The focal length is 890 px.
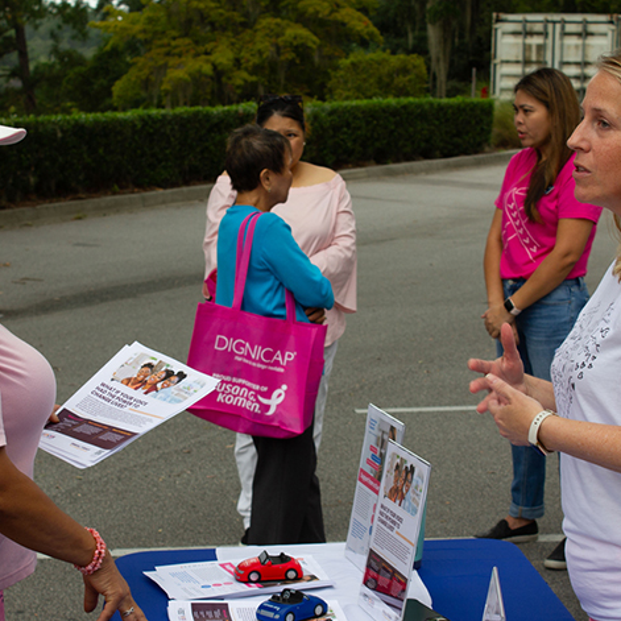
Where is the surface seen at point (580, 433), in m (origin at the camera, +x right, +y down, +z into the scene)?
(0.56, 0.26, 1.85)

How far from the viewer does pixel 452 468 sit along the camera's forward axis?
5.26m

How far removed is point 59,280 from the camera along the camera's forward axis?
33.6 feet

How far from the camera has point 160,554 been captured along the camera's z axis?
8.33ft

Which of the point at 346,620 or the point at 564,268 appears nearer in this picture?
the point at 346,620

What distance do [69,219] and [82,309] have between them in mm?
6050

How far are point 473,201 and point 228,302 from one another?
13558 mm

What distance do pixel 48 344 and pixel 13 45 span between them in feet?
79.7

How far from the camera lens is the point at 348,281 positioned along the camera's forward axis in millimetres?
4406

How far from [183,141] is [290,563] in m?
15.6

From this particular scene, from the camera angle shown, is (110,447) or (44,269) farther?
(44,269)

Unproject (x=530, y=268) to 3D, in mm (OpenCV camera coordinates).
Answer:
(1027, -197, 4143)

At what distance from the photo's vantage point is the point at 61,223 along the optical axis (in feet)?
46.5

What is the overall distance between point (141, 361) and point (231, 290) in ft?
3.06

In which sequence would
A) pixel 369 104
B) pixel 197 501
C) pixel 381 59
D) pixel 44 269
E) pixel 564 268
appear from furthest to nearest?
pixel 381 59, pixel 369 104, pixel 44 269, pixel 197 501, pixel 564 268

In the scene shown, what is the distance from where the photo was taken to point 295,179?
14.4 feet

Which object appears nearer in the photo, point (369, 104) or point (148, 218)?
point (148, 218)

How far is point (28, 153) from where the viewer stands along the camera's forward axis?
14.5 m

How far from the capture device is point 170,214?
15119 mm

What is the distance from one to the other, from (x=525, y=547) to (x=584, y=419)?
8.45ft

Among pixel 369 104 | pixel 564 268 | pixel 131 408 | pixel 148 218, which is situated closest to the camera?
pixel 131 408

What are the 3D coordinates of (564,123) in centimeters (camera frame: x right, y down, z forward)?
(113, -83, 395)

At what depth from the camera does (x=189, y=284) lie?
32.6 ft
